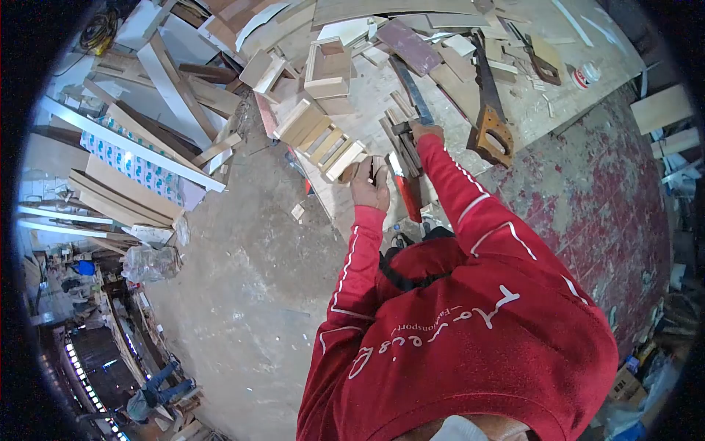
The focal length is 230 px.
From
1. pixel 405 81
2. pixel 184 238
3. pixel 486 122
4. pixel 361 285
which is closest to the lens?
pixel 361 285

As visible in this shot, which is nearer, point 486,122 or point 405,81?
point 486,122

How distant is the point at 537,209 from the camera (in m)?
1.034

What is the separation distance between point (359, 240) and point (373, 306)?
4.82 inches

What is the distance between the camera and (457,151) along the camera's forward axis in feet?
1.793

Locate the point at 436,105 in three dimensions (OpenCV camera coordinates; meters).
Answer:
(0.201, -0.343, 0.542)

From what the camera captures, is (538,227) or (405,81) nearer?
(405,81)

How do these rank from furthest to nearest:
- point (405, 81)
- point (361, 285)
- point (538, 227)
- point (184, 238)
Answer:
1. point (184, 238)
2. point (538, 227)
3. point (405, 81)
4. point (361, 285)

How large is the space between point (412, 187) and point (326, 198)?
0.239 m

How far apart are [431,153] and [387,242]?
915mm

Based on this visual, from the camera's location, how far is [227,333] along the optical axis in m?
1.649

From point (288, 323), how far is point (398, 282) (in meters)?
1.424

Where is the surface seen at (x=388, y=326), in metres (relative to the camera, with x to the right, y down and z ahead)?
(0.033, 0.136, 0.291)

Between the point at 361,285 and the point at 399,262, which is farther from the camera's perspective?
the point at 399,262

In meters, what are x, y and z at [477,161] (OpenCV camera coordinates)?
(0.305, -0.179, 0.539)

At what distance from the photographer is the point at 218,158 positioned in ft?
4.951

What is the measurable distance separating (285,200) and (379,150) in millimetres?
1074

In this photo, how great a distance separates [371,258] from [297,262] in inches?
46.38

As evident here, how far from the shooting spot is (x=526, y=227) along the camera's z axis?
0.259 m

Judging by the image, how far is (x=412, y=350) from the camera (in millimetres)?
218

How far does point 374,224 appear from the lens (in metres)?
0.418

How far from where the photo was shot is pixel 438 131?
1.519 feet

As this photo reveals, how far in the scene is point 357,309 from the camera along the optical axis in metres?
0.375
